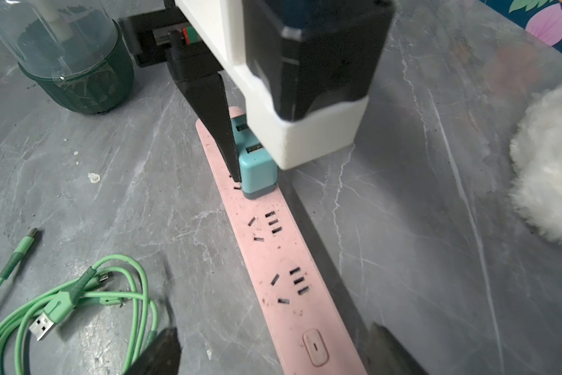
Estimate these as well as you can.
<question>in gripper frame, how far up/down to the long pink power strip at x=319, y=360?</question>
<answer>0.069m down.</answer>
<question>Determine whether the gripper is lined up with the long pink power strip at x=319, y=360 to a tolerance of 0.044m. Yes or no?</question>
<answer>No.</answer>
